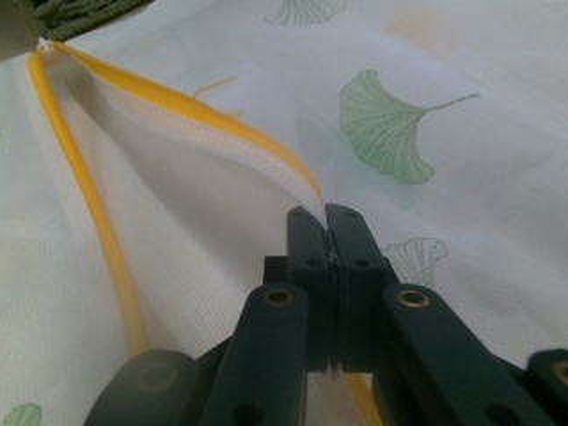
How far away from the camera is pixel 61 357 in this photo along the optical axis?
11.5cm

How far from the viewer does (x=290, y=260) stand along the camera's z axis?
80 millimetres

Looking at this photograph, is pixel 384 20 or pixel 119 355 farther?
pixel 384 20

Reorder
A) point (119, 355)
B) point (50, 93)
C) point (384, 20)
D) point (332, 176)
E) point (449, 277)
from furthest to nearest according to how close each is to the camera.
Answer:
point (384, 20), point (50, 93), point (332, 176), point (449, 277), point (119, 355)

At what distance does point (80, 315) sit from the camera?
11.8cm

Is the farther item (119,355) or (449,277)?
(449,277)

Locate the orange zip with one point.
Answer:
(102, 222)

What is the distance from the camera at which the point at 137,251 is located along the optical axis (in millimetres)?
134

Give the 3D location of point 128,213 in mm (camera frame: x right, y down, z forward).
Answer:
(-59, 0, 147)

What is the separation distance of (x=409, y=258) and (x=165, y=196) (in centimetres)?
9.4

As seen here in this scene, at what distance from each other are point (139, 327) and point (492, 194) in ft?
0.440

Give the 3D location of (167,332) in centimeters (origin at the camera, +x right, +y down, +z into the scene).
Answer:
(-3.3, 3.4, 11.1)

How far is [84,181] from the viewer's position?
159 mm

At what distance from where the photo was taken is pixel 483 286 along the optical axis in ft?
0.428

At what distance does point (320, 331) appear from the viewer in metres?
0.078

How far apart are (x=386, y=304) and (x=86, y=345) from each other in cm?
9.1

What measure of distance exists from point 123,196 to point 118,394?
11.6 cm

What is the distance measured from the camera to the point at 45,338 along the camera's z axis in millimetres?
117
